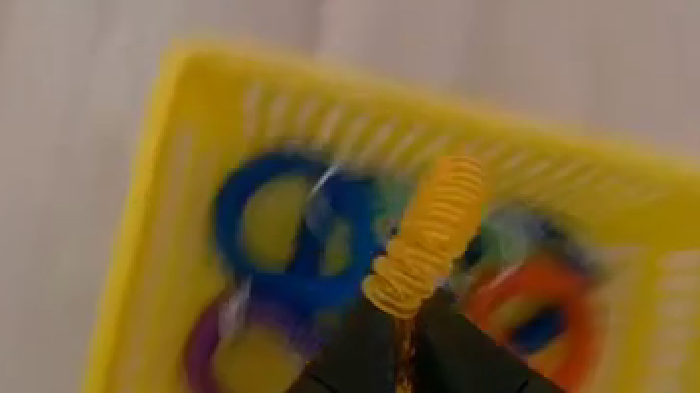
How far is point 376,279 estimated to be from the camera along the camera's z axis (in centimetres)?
10.1

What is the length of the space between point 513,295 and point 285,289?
6.9 centimetres

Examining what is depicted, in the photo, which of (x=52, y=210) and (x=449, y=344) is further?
(x=52, y=210)

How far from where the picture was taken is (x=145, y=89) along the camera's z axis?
0.644ft

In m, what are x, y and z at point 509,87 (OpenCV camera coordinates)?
(0.053, -0.036, 0.215)

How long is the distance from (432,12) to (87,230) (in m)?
0.129

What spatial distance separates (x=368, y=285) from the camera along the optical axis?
0.103 metres

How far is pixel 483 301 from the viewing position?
190 millimetres

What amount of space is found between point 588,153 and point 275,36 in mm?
103

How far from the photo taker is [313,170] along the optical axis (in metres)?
0.183

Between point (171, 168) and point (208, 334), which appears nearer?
point (171, 168)

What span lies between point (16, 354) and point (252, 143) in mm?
93

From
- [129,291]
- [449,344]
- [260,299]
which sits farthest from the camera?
[260,299]

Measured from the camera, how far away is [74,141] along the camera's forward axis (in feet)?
0.630

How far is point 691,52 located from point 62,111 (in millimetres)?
211

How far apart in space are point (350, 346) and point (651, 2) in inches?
7.81

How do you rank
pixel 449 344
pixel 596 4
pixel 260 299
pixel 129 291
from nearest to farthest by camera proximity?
pixel 449 344
pixel 129 291
pixel 260 299
pixel 596 4

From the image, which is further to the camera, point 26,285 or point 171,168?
point 26,285

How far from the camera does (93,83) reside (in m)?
0.194

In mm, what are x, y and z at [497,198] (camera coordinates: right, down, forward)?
(44, 1, 192)

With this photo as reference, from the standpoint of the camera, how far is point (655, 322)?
7.11 inches

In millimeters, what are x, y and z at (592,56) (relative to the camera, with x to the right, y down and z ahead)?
(83, -48, 221)

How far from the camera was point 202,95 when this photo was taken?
0.505 ft
